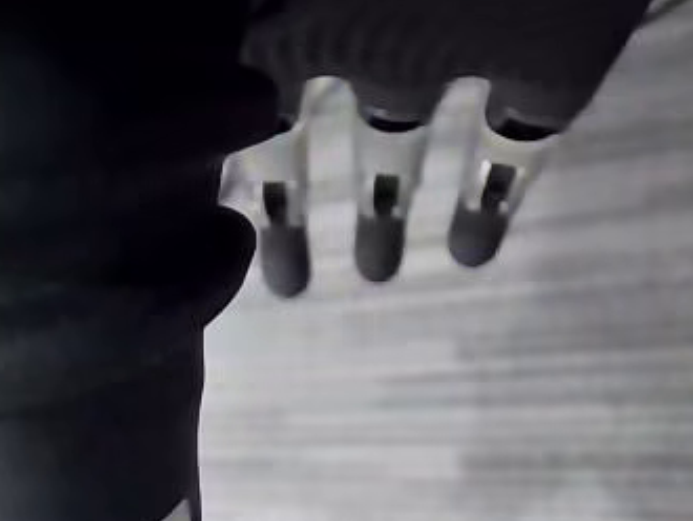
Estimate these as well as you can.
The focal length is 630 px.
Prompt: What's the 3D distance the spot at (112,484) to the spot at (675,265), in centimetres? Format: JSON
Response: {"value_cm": 52.2}

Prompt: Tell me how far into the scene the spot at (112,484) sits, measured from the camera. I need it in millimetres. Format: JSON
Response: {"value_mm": 112}

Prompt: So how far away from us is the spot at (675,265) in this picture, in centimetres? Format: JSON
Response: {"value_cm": 52.3}

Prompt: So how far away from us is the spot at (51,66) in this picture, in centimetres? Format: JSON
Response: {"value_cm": 5.9}

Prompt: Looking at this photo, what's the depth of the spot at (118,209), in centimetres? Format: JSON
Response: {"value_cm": 6.5}

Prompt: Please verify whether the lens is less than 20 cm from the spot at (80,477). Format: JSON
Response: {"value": true}

